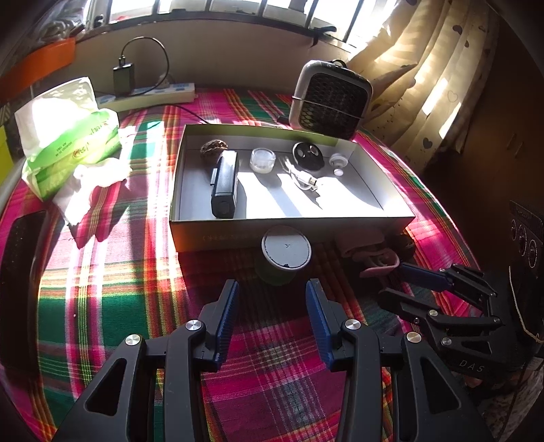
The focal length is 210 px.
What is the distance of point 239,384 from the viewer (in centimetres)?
10.2

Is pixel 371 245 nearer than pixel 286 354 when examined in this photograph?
No

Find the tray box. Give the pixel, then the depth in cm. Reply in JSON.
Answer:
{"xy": [226, 235], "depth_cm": 14.0}

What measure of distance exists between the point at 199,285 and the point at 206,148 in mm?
135

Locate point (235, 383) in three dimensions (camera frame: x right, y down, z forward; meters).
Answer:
(-0.022, 0.092, 0.102)

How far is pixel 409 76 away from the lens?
407mm

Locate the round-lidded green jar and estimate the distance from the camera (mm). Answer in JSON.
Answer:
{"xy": [286, 252], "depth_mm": 132}

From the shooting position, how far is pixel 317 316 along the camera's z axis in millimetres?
90

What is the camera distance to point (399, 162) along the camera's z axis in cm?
39.0

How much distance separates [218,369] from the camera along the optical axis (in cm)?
6.5

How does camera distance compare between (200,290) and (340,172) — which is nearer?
(200,290)

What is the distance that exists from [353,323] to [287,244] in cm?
7.0

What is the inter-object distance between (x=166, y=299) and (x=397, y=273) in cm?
21.0

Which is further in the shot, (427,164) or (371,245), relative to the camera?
(427,164)

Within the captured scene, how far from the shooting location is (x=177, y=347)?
0.206ft

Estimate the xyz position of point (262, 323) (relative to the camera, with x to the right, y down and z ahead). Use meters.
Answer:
(-0.006, 0.062, 0.131)

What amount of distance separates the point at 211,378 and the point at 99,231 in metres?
0.15

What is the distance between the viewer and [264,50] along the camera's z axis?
1.329 ft

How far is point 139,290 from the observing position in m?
0.12
